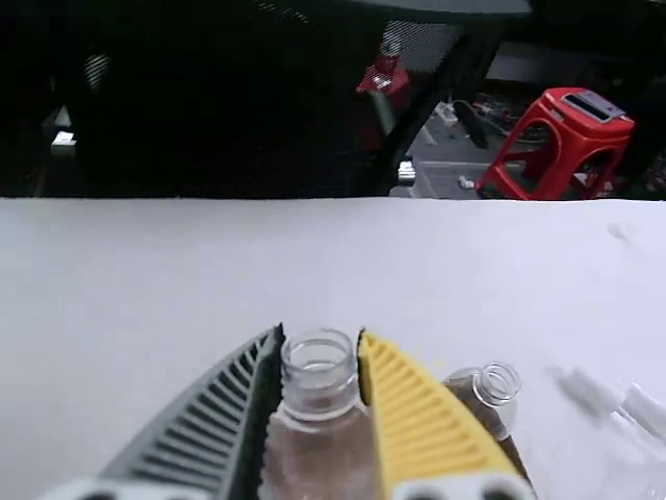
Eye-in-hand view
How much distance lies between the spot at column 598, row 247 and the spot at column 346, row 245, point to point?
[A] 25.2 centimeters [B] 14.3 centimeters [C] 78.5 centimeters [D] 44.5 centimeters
A
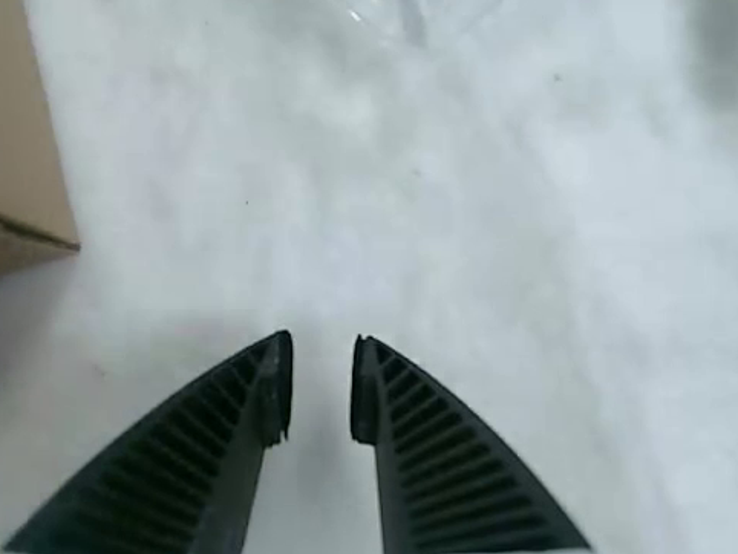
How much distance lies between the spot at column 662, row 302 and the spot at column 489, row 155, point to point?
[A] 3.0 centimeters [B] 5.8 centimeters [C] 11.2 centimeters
B
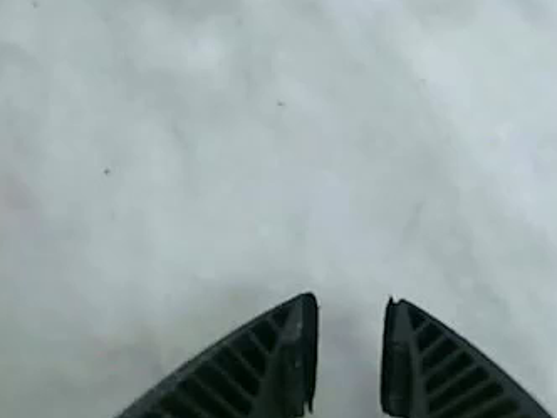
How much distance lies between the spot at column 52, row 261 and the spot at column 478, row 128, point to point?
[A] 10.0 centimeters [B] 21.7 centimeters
A
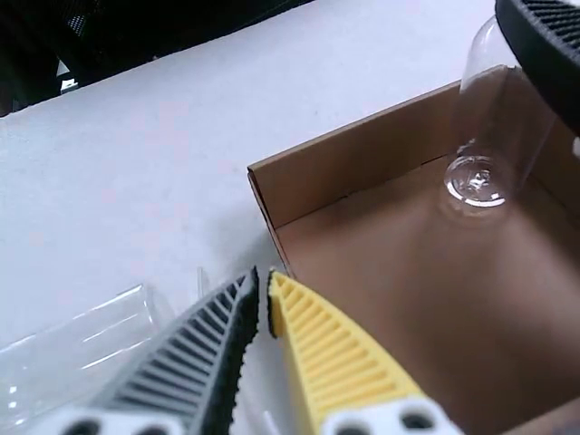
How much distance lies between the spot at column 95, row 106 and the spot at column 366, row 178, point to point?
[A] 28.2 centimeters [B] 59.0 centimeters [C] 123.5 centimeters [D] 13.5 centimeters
A
